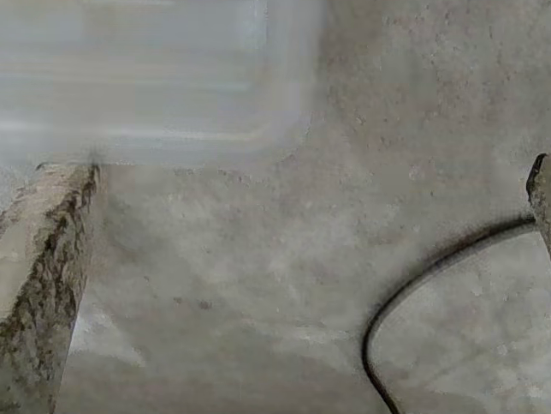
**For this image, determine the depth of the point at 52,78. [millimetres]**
199 millimeters.

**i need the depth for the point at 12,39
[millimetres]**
186 millimeters.

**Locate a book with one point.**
This photo doesn't show any book.

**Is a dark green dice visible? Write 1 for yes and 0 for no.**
0

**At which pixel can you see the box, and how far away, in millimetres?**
24,63, 193 millimeters

